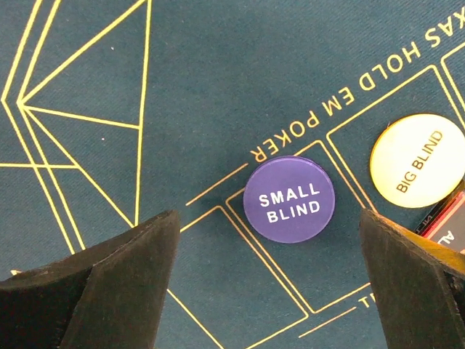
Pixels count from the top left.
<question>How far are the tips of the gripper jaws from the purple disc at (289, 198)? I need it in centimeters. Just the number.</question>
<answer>2.5</answer>
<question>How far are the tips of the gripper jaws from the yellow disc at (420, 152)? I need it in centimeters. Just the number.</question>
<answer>8.6</answer>
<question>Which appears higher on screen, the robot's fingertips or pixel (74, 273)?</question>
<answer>the robot's fingertips</answer>
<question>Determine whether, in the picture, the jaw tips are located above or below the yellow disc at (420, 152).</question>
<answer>below</answer>
